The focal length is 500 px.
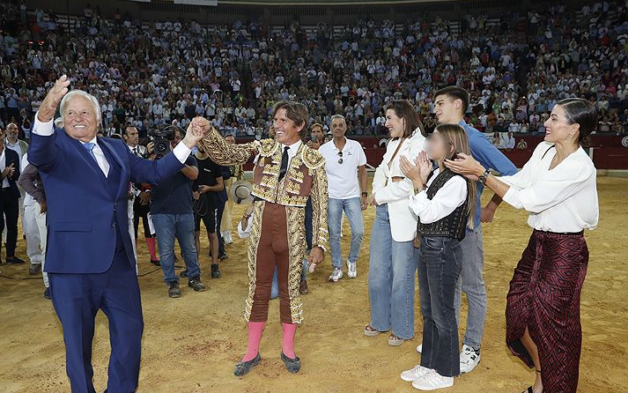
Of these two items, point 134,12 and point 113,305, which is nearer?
point 113,305

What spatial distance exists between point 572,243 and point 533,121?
17.9 meters

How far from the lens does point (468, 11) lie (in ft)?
93.0

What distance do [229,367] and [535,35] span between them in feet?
86.2

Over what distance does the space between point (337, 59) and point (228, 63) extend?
5462mm

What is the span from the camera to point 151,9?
2770 centimetres

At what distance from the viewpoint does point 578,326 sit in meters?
2.89

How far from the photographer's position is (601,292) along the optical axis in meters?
5.44

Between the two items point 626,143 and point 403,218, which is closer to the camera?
point 403,218

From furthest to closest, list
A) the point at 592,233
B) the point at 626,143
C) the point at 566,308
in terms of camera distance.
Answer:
1. the point at 626,143
2. the point at 592,233
3. the point at 566,308

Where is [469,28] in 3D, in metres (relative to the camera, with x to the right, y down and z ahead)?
(8.49, -9.19, 27.32)

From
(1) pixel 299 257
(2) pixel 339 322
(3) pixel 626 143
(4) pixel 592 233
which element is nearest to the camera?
(1) pixel 299 257

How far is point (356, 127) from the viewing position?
20444 millimetres

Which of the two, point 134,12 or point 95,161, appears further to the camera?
point 134,12

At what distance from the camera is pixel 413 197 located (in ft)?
10.8

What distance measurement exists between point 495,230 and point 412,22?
73.4 feet

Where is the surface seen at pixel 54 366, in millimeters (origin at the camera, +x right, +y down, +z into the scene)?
(-2098, 1370, 4003)

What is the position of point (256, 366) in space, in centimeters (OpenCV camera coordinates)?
(-45, 134, 390)

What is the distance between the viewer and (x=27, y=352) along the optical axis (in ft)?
14.0

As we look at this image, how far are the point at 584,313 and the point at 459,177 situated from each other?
270 cm

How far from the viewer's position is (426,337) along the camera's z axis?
140 inches

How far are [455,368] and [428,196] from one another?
1.22m

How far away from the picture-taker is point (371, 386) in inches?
140
